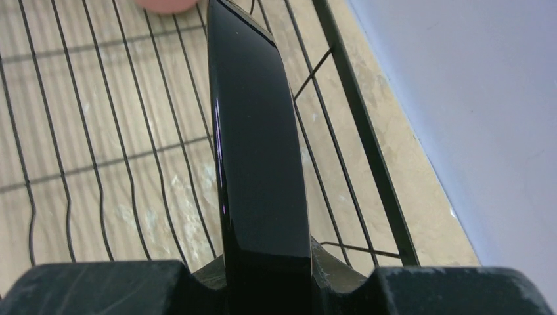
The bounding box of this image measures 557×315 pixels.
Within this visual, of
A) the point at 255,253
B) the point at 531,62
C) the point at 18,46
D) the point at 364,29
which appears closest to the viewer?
the point at 255,253

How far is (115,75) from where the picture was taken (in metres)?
0.293

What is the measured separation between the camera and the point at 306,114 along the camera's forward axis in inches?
12.85

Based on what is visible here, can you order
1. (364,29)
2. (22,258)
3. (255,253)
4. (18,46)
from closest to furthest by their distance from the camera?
(255,253) → (22,258) → (18,46) → (364,29)

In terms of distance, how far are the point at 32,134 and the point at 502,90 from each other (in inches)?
17.28

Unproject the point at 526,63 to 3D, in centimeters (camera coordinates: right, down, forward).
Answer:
(19.8, -8.0, 23.0)

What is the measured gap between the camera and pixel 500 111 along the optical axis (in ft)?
0.864

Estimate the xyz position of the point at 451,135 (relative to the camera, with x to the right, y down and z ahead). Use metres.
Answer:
(0.191, -0.029, 0.321)

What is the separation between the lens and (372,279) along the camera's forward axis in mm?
33

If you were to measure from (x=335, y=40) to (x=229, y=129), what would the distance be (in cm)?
14.1

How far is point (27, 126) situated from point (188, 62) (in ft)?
0.542

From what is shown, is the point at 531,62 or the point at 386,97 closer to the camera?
the point at 531,62

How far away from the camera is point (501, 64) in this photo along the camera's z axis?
0.247 metres

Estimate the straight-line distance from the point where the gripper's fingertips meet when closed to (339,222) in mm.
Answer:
180

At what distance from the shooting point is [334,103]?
1.102 feet

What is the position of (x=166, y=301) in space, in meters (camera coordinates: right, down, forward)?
(-0.013, 0.015, 0.030)

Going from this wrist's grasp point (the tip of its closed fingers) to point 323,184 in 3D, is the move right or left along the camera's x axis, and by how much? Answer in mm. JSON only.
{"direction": "right", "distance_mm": 46}

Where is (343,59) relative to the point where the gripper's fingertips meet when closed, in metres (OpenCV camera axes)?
(0.041, -0.102, 0.039)

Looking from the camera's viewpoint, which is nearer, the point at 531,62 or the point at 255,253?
the point at 255,253

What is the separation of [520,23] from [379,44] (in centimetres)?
15.5

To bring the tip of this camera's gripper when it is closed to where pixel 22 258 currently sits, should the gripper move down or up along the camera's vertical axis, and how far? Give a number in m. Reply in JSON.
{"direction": "down", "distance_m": 0.051}

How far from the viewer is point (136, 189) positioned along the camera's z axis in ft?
0.911

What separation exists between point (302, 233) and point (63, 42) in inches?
13.41

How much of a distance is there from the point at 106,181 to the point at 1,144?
97 mm

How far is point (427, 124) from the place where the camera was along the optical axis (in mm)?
342

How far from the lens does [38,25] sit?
0.285 metres
